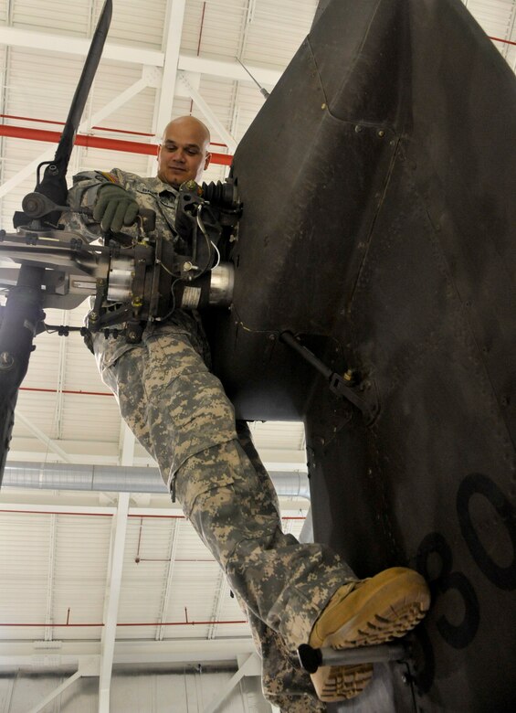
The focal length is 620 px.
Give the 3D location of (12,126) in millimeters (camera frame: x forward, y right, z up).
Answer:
(6832, -2703, 2527)

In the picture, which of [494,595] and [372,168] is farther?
[372,168]

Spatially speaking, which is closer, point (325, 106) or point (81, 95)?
point (325, 106)

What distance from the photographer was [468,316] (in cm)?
150

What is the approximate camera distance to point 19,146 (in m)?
7.52

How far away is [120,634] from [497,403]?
1020 centimetres

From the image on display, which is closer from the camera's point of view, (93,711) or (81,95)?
(81,95)

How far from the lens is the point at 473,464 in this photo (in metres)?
1.41

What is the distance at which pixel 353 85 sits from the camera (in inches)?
73.7

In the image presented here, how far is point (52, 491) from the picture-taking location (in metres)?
9.52

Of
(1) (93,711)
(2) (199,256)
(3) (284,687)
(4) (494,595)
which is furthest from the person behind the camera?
(1) (93,711)

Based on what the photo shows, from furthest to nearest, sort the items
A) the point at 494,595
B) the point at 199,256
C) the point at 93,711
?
the point at 93,711, the point at 199,256, the point at 494,595

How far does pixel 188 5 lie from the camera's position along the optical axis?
22.5ft

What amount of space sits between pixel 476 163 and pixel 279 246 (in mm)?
717

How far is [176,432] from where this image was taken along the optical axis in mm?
1927

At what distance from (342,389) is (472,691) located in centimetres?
90

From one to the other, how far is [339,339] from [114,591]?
810cm

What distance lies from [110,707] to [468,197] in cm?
1059

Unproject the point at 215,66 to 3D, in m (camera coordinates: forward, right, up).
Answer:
(6.36, -0.43, 2.97)

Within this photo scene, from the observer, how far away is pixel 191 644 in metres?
10.3

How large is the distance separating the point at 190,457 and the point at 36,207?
1121mm

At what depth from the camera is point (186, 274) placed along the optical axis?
221cm

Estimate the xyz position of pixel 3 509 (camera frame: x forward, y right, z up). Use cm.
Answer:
(858, -352, -211)
